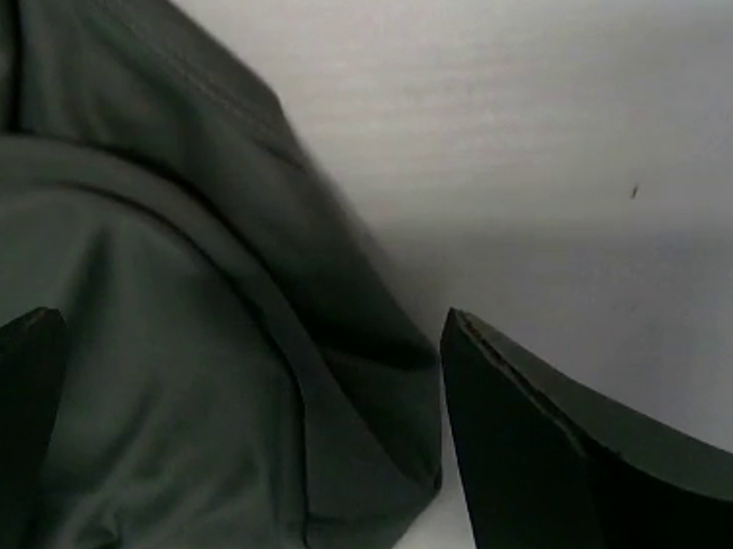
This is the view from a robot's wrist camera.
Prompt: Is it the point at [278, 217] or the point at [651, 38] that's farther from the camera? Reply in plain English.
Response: It would be the point at [278, 217].

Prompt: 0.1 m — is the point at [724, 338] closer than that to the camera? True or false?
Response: False.

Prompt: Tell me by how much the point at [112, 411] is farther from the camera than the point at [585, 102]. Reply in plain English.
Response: Around 0.031 m deeper.

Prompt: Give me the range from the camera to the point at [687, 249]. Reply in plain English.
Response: Estimated at 0.170 m.

